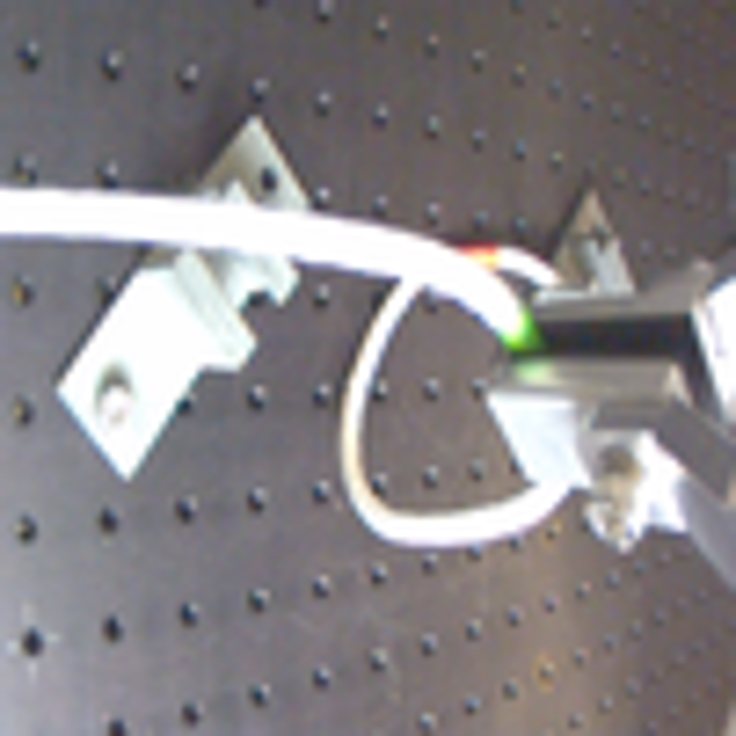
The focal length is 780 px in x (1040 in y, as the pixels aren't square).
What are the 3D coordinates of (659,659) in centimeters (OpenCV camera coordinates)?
(16.2, 12.1, 39.8)

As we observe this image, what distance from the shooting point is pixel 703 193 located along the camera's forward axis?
0.42 meters

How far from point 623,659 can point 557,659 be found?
2.20 inches

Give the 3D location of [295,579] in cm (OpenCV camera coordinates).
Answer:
(-2.5, 5.3, 25.7)

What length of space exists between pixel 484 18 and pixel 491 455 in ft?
0.45

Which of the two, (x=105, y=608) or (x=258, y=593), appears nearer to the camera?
(x=105, y=608)

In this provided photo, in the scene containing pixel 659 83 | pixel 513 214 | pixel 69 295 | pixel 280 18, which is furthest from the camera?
pixel 659 83

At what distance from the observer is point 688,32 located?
0.41 metres

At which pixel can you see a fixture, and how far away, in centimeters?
(178, 287), 20.8 centimeters

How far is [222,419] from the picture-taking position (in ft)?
0.79

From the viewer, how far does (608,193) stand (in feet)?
1.18

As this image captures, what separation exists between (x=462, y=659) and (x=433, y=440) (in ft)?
0.23

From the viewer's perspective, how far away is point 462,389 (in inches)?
11.94

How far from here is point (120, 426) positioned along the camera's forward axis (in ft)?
0.70

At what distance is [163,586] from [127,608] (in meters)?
0.01

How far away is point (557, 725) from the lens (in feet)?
1.13

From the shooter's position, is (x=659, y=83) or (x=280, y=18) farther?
(x=659, y=83)

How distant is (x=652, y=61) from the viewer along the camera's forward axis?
388mm
